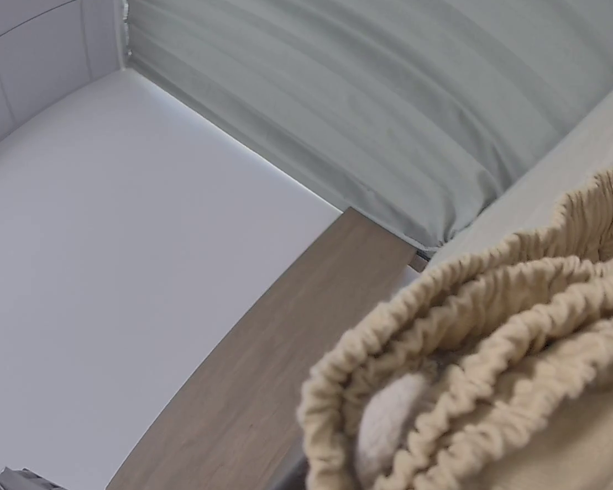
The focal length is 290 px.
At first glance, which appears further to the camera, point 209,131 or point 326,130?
point 209,131

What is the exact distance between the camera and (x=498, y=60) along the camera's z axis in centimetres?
62.1

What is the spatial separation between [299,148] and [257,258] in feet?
1.79

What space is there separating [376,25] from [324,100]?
1.227 ft

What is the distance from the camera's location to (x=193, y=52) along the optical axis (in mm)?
1385

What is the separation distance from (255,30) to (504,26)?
973mm

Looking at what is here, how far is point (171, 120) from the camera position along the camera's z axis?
64.82 inches

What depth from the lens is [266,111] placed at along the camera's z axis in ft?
4.36

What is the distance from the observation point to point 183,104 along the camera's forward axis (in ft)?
5.70

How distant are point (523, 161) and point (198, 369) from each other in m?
1.28

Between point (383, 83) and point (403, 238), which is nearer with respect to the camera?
point (383, 83)

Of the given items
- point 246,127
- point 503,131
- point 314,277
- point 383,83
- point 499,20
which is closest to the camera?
point 499,20

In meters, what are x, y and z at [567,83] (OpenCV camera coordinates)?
(0.682, -0.478, 0.516)

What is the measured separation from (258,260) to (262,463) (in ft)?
2.47

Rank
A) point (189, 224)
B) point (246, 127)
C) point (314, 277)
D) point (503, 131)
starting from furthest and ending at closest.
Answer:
point (246, 127)
point (189, 224)
point (314, 277)
point (503, 131)

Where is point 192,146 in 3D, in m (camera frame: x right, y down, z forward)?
(-0.631, -0.522, 1.540)

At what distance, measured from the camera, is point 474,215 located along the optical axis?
956 mm

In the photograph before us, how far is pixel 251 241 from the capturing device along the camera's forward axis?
1.28 metres

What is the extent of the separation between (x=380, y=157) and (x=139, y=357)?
46.37 inches

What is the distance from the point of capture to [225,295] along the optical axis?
3.690ft

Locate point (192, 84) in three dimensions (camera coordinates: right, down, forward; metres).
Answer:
(-0.684, -0.893, 1.538)

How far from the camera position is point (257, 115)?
4.519ft

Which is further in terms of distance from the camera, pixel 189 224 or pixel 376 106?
pixel 189 224
